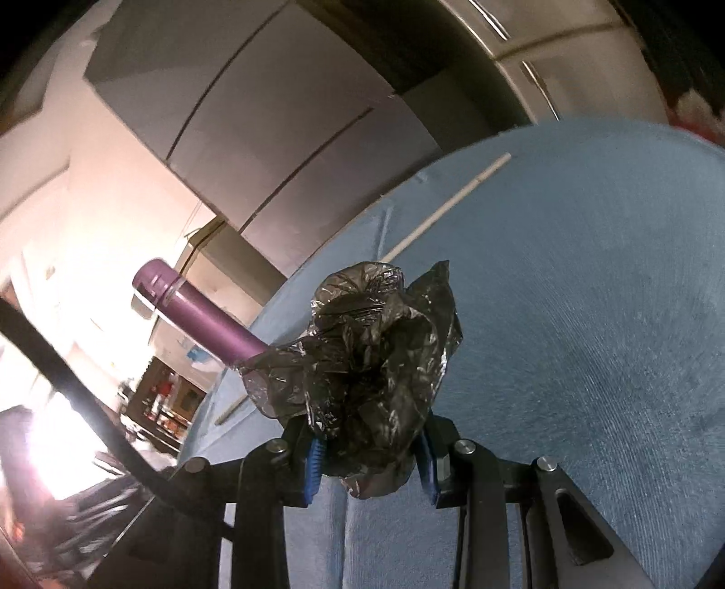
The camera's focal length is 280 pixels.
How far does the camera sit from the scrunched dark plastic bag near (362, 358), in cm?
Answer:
The depth is 9.9 centimetres.
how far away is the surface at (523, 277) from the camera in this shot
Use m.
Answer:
Maybe 0.171 metres.
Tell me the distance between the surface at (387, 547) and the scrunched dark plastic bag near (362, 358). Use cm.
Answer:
Best guess: 10.8 centimetres.
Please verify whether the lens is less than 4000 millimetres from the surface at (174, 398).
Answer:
Yes.
